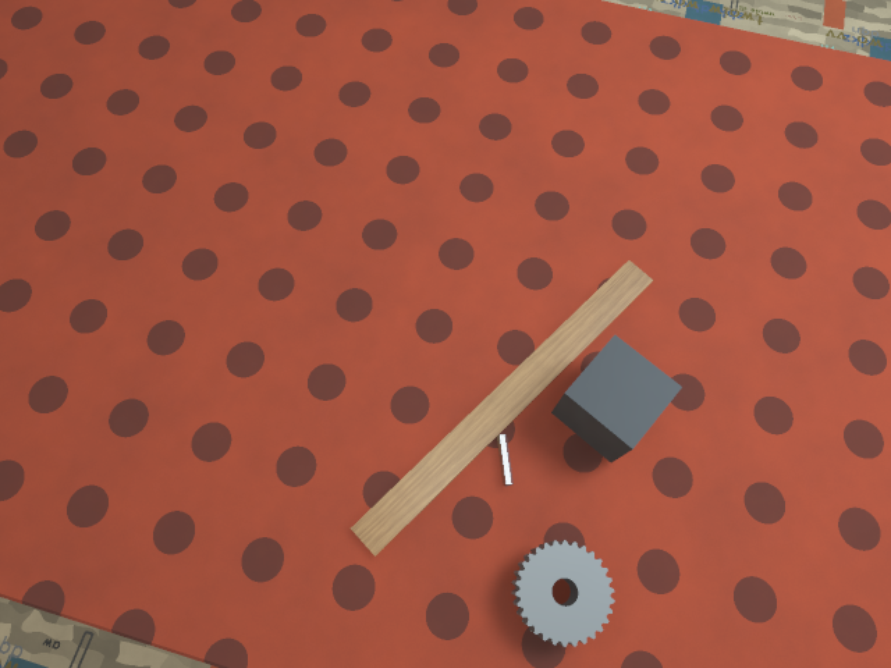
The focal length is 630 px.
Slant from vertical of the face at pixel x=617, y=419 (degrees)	90
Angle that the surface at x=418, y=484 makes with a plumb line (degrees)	90
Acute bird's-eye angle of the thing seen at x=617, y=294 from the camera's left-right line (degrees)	44
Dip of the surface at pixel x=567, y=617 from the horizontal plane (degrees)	0
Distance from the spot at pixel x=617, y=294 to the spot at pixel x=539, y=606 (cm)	21
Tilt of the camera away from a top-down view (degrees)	21
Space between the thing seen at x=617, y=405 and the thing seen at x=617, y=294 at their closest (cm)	1
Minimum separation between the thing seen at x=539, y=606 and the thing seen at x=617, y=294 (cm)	6
